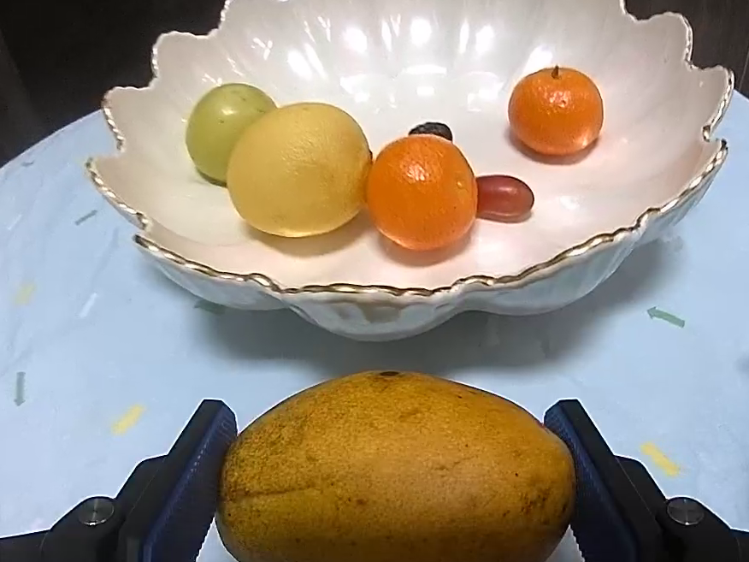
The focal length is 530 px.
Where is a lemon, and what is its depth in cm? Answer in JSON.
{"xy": [297, 165], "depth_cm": 19.1}
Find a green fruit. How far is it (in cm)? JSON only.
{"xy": [231, 107], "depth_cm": 22.6}
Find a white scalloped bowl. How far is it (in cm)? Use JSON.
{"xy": [421, 42], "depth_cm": 31.2}
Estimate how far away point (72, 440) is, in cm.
17.4
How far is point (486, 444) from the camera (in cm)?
9.0
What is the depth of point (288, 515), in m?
0.09
